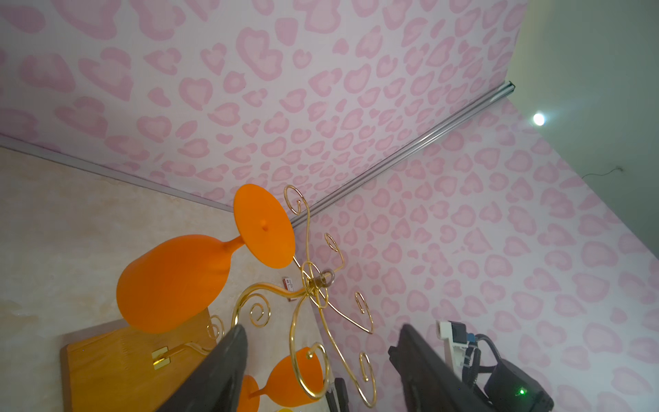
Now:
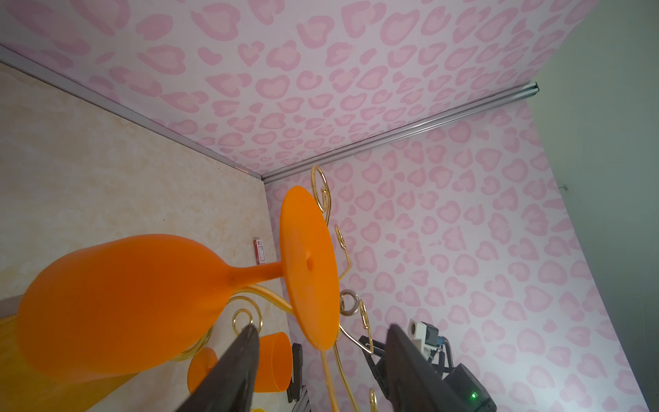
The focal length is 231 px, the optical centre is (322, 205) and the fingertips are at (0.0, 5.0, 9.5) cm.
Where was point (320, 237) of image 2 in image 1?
[275, 212]
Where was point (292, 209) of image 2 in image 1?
[244, 196]
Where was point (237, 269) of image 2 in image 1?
[227, 242]
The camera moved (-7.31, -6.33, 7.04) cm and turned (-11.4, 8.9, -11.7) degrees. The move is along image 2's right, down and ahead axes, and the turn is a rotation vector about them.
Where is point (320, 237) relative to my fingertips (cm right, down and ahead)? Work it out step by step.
In image 1: (275, 212)
Lens distortion: small
Corrected for the turn = (275, 212) rotated by (11.4, -8.9, 11.7) degrees = (239, 151)
Parallax in y = 151 - 237 = -86 px
Pixels from centre = 151 - 205 = -54 px
Depth = (focal length × move down - pixels from centre × move ahead) / parallax = (231 × (-6.33) - (-54) × 7.04) / (-86) = (-1462.23 - (-380.16)) / (-86) = -1082.07 / (-86) = 12.6 cm
Right of the camera = (x - centre x) × depth / focal length = (320 - 322) × 12.6 / 231 = -0.1 cm
Down from the camera = (y - centre y) × depth / focal length = (237 - 205) × 12.6 / 231 = 1.7 cm
From the fingertips = (right, down, depth) - fingertips = (-0.1, 1.7, 12.6) - (0.0, 5.0, 9.5) = (-0.1, -3.3, 3.1) cm
Between the fingers? no
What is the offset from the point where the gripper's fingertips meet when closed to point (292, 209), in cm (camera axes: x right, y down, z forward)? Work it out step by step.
In image 1: (244, 196)
Lens distortion: small
Corrected for the turn = (244, 196) rotated by (11.4, -8.9, 11.7) degrees = (207, 125)
Parallax in x = 207 - 292 = -85 px
Pixels from centre = 207 - 322 = -115 px
Depth = (focal length × move right - pixels from centre × move ahead) / parallax = (231 × (-7.31) - (-115) × 7.04) / (-85) = (-1688.61 - (-809.6)) / (-85) = -879.01 / (-85) = 10.3 cm
Right of the camera = (x - centre x) × depth / focal length = (292 - 322) × 10.3 / 231 = -1.3 cm
Down from the camera = (y - centre y) × depth / focal length = (209 - 205) × 10.3 / 231 = 0.2 cm
From the fingertips = (right, down, depth) - fingertips = (-1.3, 0.2, 10.3) - (0.0, 5.0, 9.5) = (-1.3, -4.8, 0.8) cm
Between the fingers? no
